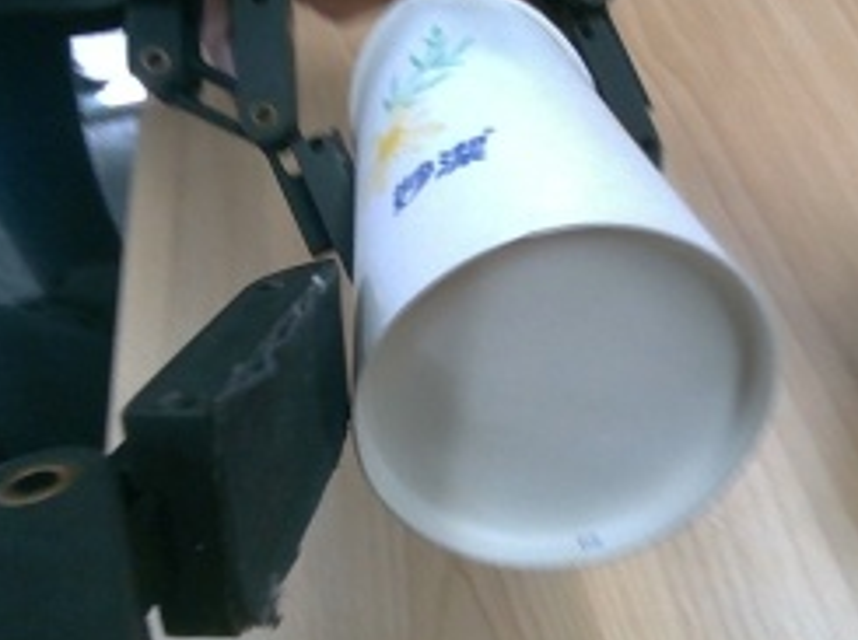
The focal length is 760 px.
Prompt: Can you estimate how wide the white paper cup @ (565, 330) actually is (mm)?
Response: The white paper cup @ (565, 330): about 48 mm.

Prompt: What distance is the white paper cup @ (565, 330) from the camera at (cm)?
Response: Its depth is about 9.8 cm.

